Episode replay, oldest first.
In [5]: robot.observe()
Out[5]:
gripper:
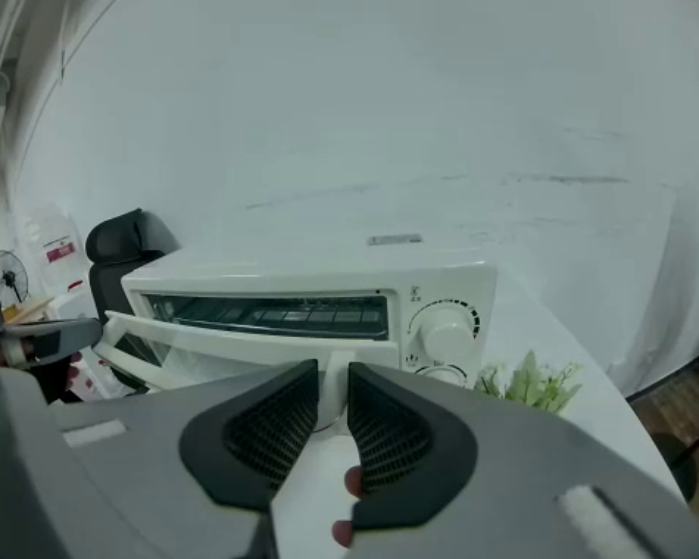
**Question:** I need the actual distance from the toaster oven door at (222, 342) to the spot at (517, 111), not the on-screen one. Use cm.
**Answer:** 61.1

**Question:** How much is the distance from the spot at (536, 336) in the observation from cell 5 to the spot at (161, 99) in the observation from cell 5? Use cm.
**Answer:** 124.2

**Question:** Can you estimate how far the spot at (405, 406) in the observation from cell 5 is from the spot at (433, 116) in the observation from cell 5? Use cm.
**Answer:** 49.0

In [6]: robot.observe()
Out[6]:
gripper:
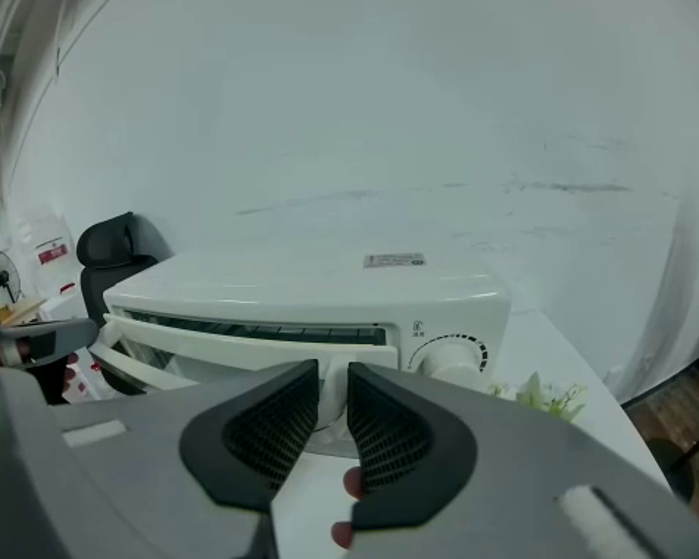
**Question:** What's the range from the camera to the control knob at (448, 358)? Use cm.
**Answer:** 13.5

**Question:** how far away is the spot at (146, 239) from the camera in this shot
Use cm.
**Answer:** 56.6

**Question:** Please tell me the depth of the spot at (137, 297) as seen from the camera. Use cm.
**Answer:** 16.9

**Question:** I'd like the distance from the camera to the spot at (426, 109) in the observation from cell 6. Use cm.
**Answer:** 34.2

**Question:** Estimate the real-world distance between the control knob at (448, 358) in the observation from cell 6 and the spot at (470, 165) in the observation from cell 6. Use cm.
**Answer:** 40.4

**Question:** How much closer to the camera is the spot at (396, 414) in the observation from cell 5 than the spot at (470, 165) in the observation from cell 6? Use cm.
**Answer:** 29.9

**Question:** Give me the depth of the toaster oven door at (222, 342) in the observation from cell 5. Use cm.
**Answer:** 13.8

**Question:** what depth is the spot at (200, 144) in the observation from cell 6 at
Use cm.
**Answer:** 42.0

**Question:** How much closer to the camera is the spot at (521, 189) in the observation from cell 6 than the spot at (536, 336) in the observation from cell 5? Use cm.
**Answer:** 12.1

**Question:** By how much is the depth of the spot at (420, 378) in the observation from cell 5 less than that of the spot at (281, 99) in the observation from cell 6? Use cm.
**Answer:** 26.6

